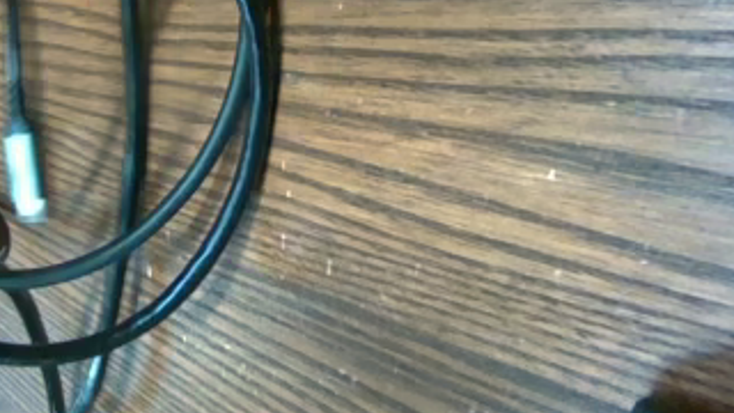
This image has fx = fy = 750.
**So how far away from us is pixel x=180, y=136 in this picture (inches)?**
6.5 inches

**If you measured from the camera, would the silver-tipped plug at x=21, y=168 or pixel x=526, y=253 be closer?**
pixel x=526, y=253

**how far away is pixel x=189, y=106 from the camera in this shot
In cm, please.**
16.2 centimetres

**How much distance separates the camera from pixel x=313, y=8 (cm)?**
13.2 centimetres

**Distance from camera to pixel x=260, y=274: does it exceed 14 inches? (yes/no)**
no

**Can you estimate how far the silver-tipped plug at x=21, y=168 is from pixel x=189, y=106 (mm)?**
85 millimetres

